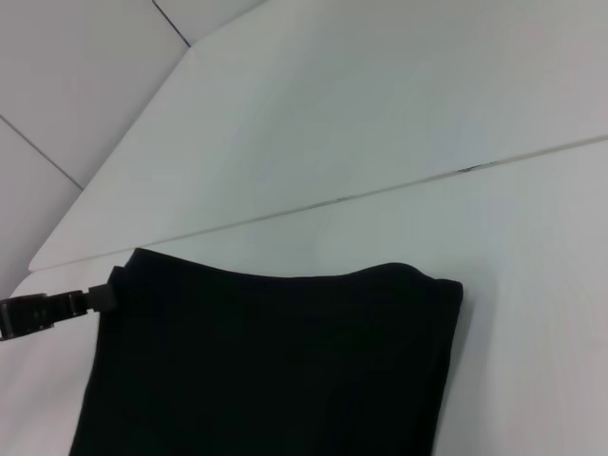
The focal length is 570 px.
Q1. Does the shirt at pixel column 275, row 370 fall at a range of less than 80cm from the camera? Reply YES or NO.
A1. YES

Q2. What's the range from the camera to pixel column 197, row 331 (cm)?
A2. Around 46.4cm.

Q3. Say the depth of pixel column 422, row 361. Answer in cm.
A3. Around 32.3cm.

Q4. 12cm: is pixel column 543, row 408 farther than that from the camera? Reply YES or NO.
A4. YES

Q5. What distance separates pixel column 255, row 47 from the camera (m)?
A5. Roughly 0.927m from the viewpoint.

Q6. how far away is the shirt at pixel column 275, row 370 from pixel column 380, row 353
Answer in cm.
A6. Roughly 8.0cm in a straight line.

